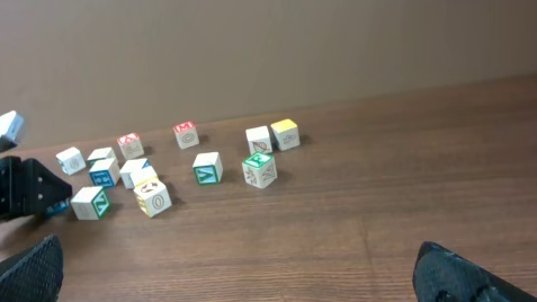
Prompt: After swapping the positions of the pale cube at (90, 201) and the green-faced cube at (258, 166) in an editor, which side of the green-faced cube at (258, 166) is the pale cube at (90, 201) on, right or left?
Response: right

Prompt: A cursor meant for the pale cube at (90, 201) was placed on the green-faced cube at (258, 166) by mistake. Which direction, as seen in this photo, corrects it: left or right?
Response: left

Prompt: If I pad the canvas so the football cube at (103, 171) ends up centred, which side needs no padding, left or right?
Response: right

